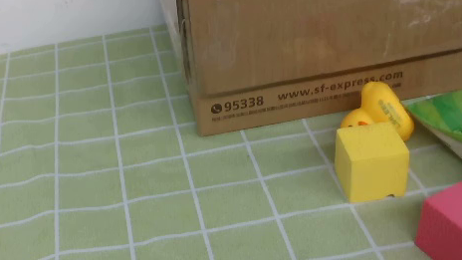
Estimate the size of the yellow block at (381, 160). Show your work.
True span: about 5.1 cm
Endpoints: (335, 167), (409, 156)
Apparent span = sqrt((409 - 335)^2 + (167 - 156)^2) = 75 px
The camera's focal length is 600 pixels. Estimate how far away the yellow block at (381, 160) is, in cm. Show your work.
Distance = focal length * true span / apparent span = 600 * 5.1 / 75 = 40.8 cm
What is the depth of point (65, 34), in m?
0.638
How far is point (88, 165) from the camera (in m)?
0.472
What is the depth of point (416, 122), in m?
0.461
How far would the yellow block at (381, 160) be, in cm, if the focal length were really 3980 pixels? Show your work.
Distance = focal length * true span / apparent span = 3980 * 5.1 / 75 = 270.6 cm
